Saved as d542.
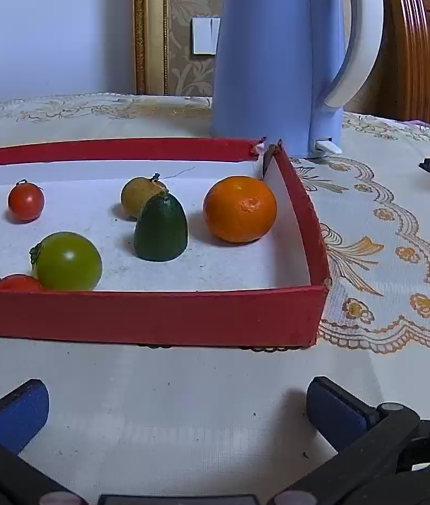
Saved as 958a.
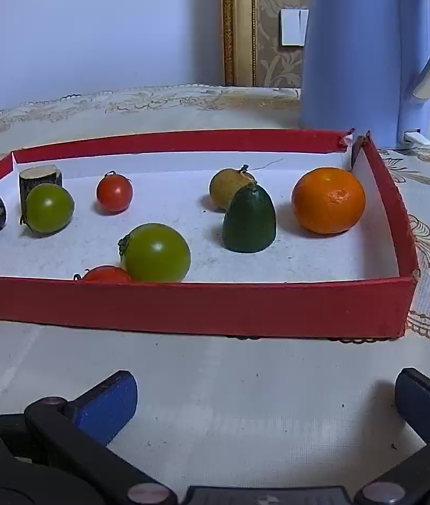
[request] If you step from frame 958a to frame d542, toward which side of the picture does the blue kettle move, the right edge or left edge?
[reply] Left edge.
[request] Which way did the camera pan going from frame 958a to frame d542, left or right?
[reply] Right.
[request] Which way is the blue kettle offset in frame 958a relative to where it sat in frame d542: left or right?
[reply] Right.
